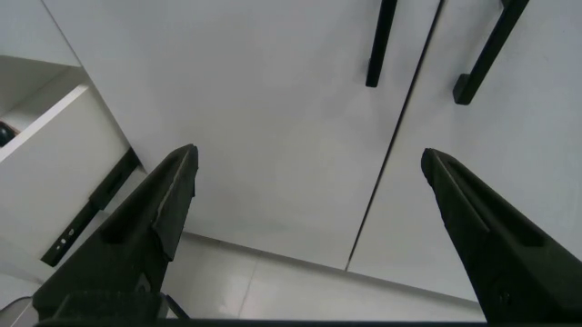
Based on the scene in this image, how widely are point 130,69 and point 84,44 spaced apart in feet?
0.20

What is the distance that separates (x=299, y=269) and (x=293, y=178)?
36.1cm

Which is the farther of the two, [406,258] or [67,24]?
[406,258]

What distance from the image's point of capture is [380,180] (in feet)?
1.36

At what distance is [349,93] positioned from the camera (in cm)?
33.0

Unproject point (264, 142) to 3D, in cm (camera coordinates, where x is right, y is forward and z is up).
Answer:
(-3.6, 42.7, 2.9)

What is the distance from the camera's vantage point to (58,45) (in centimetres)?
38.9

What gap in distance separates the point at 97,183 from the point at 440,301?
0.75 meters

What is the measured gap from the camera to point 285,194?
50.3cm

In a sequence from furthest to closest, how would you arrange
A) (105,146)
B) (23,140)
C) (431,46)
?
(105,146)
(23,140)
(431,46)

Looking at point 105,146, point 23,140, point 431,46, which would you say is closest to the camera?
point 431,46

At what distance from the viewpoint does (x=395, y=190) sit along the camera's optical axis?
0.42m

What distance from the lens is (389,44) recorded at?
0.28 metres

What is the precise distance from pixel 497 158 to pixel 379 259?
0.30m

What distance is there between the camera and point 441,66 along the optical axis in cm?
28.4

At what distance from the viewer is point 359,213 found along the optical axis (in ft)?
1.58

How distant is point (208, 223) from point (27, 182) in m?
0.34

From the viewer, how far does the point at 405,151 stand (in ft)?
1.21

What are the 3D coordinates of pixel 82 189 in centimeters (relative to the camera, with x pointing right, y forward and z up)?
(-31.3, 44.6, -4.1)

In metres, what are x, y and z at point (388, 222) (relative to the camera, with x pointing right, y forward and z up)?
(0.159, 0.477, -0.096)

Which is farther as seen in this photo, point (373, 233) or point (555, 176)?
point (373, 233)

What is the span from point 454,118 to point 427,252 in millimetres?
282
